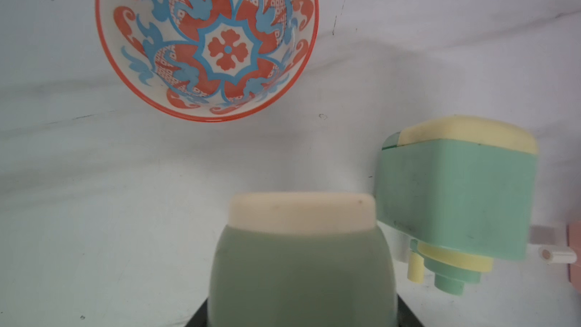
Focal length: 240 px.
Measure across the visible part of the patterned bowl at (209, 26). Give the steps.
True size: about 11.9 cm
Edge pixels: (97, 31), (317, 31)
Apparent size = 317 - 97 = 220 px
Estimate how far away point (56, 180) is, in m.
0.173
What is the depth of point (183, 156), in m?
0.182
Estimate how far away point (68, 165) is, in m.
0.174
